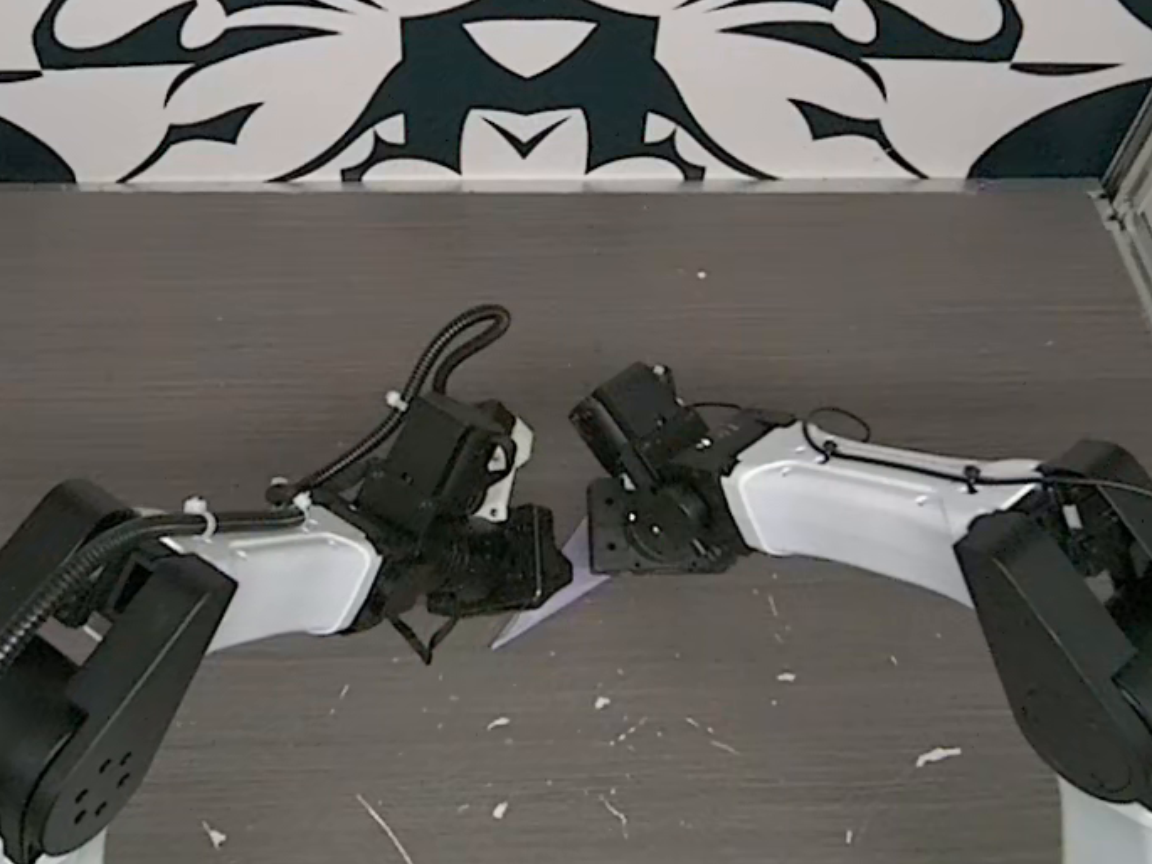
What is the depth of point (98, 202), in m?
1.274
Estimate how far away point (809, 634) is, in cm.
95.2
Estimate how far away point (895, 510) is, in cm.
59.6
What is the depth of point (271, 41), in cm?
115.7
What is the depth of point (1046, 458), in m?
0.577
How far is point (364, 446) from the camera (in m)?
0.796
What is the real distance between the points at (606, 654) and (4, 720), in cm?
53.3
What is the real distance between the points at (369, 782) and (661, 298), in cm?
53.4
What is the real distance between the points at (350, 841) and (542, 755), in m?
0.144
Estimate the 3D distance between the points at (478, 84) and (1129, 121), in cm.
63.4
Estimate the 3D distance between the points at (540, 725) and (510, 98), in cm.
58.2
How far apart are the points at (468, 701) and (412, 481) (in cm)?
22.7
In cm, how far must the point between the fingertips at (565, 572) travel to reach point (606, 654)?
6.6
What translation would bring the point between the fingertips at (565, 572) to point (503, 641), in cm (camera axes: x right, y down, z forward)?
-4.7, 4.7, -1.8
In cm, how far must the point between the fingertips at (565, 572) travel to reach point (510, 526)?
10.6
